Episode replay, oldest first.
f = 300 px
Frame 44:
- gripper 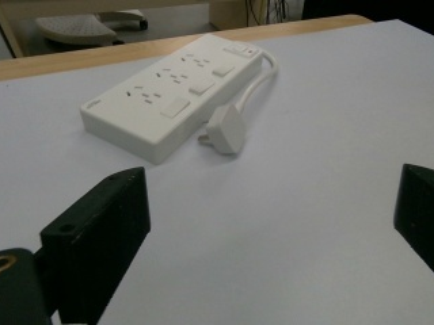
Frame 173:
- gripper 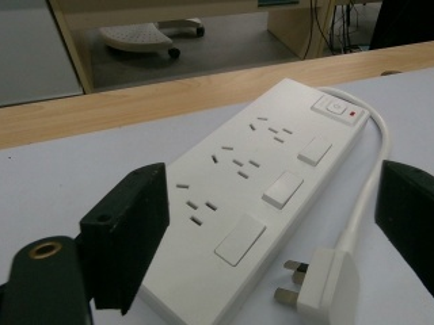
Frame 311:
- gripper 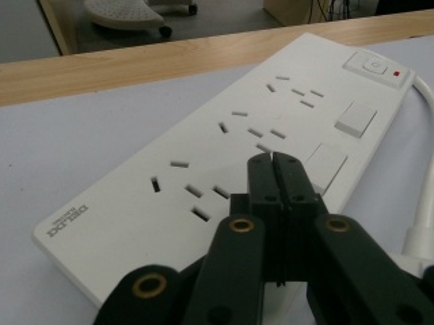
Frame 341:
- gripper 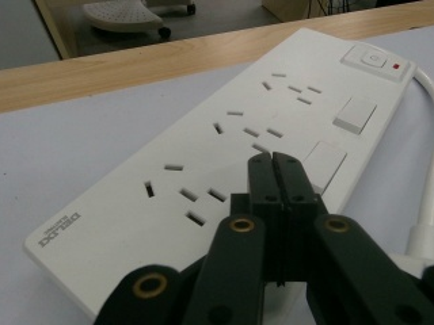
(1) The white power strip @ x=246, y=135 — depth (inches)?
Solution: About 5.4 inches.
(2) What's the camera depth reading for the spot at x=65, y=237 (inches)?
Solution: About 4.2 inches.
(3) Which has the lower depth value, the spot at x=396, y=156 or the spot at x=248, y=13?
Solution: The spot at x=396, y=156.
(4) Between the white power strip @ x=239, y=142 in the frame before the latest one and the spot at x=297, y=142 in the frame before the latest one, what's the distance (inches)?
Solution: About 1.1 inches.
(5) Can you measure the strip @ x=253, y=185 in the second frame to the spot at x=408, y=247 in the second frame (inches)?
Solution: About 4.2 inches.
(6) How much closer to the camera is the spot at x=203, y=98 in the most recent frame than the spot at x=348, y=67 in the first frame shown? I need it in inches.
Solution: 8.3 inches.
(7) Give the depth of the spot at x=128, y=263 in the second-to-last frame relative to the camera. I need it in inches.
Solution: About 3.9 inches.
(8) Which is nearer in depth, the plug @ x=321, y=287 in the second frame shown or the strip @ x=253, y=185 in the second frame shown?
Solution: The plug.
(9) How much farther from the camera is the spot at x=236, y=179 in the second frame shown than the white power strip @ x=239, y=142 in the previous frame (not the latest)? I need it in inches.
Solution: 1.9 inches.
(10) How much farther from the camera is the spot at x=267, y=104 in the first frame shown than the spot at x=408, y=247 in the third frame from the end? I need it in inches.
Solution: 9.8 inches.
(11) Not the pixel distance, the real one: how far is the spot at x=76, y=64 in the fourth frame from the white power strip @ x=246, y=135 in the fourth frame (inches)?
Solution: About 8.1 inches.
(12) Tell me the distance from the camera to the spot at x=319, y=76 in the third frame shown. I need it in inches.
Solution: About 6.9 inches.
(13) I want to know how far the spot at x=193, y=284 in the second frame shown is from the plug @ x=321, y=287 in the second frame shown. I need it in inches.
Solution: About 2.3 inches.
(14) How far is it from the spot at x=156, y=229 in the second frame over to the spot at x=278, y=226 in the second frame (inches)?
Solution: About 3.5 inches.
